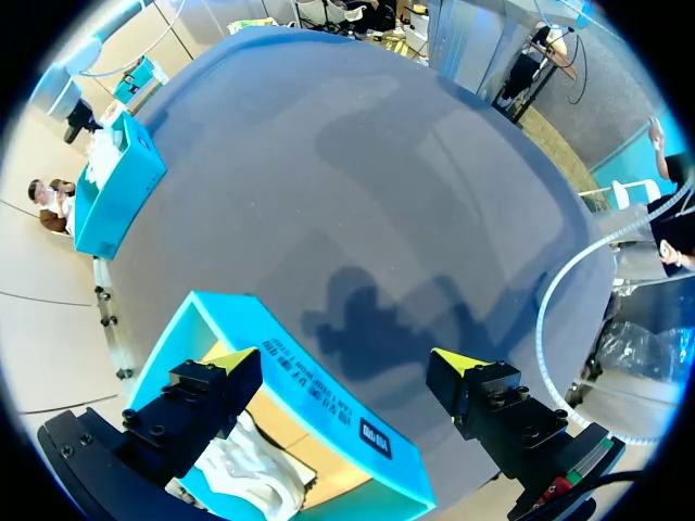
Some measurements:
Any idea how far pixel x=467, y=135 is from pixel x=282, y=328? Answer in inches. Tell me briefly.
From pixel x=467, y=135 to pixel x=282, y=328 it is 19.0 inches.

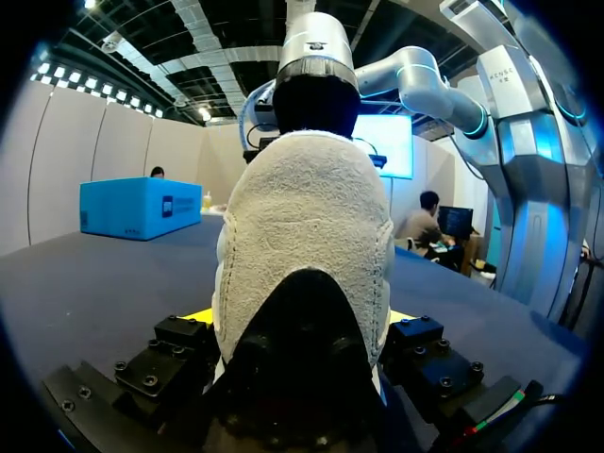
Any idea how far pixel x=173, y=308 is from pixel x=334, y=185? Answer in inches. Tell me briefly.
From pixel x=173, y=308 to pixel x=334, y=185 it is 6.9 inches.

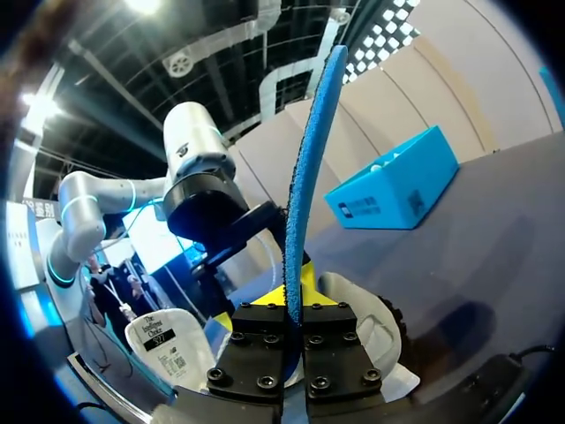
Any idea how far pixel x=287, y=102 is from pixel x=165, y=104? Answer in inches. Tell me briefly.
From pixel x=287, y=102 to pixel x=165, y=104 it is 150.6 inches.

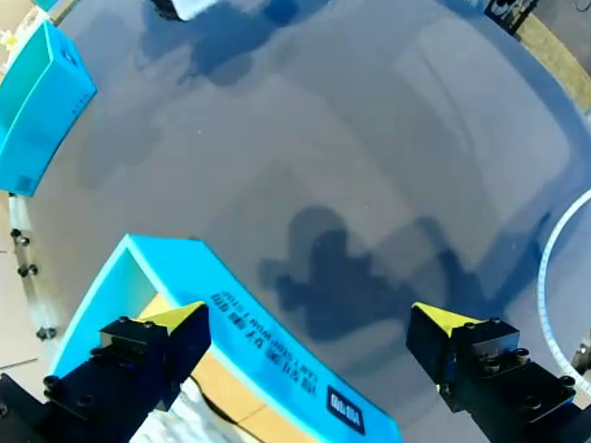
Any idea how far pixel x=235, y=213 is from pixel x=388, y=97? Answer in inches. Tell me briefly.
From pixel x=235, y=213 to pixel x=388, y=97 it is 10.0 inches.

